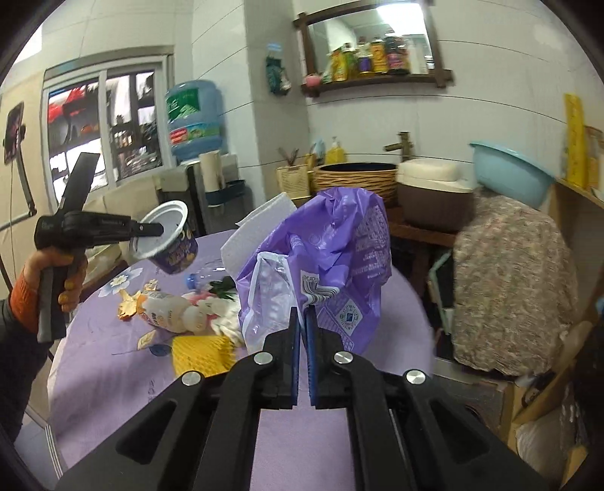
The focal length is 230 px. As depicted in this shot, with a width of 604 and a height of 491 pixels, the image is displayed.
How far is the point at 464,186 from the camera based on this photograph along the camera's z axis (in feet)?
1.597

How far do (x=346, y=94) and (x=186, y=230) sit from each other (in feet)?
3.580

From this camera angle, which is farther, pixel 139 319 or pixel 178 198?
pixel 178 198

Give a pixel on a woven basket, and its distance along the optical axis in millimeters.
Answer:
(355, 178), 702 millimeters

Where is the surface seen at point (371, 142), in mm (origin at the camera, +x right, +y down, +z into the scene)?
(328, -535, 990)

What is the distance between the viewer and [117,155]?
0.851m

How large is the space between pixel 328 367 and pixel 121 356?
391mm

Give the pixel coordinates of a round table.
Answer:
[113, 378]

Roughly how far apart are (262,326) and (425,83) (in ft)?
3.664

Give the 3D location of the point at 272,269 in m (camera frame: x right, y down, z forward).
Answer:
(-0.017, 0.008, 0.128)

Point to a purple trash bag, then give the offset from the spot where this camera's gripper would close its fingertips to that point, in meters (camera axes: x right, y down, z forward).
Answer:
(332, 264), offset (0.017, -0.030, 0.012)

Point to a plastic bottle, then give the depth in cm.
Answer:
(170, 317), 29.8 cm

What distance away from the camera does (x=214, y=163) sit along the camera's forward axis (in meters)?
0.825

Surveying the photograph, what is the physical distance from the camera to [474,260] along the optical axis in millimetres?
511

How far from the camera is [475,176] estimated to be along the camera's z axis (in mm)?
578

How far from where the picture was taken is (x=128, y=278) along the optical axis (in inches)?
19.92

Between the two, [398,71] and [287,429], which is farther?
[398,71]

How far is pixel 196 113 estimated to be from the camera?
79.6 cm

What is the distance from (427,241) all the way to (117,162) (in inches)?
56.03

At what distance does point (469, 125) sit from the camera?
676 millimetres

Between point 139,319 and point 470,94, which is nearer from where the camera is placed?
point 139,319
